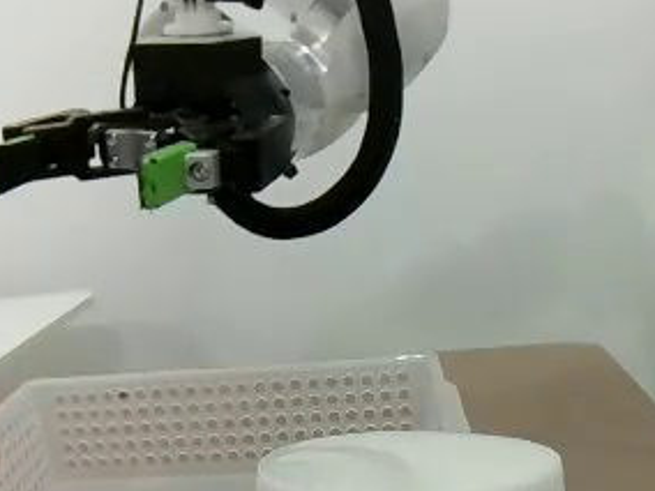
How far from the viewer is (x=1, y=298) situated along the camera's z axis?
1.367 meters

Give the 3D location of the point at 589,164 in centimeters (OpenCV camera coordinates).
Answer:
(41.1, -13.6, 127.5)

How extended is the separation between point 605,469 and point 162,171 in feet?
1.170

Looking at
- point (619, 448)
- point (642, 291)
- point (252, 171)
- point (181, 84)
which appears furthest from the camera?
point (642, 291)

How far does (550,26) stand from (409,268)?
45.1 cm

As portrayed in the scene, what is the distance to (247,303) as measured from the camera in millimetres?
1395

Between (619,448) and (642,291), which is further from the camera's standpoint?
(642,291)

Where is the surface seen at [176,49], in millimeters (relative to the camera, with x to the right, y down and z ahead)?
(-80, -104, 428)

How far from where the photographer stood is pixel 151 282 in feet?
4.630

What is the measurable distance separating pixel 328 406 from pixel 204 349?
2.981 ft

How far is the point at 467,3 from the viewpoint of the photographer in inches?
49.82

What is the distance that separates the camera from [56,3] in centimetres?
135.2

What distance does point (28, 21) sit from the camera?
136.5 cm

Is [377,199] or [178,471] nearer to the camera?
[178,471]

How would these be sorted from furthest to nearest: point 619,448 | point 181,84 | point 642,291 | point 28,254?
point 28,254 → point 642,291 → point 619,448 → point 181,84

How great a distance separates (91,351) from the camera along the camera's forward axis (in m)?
1.448

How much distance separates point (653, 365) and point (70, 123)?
1160 mm

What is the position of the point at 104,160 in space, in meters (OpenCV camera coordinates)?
(-0.115, -0.046, 0.422)

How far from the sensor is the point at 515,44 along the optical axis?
126.4cm

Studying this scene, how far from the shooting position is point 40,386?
556 millimetres

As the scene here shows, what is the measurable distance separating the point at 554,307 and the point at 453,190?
0.839ft

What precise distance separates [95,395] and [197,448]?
3.13 inches

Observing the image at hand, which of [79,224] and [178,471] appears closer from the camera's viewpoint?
[178,471]
